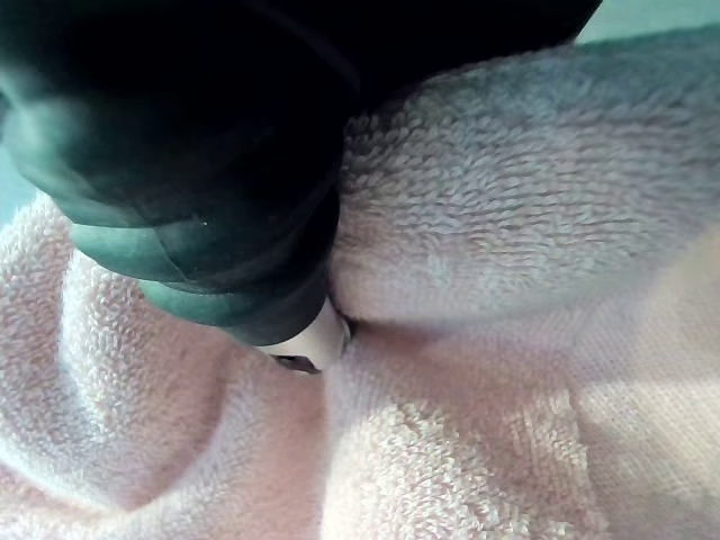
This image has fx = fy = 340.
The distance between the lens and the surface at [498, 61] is 6.7 centimetres.
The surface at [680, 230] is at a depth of 8.2 centimetres.
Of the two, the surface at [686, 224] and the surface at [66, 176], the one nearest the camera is the surface at [66, 176].
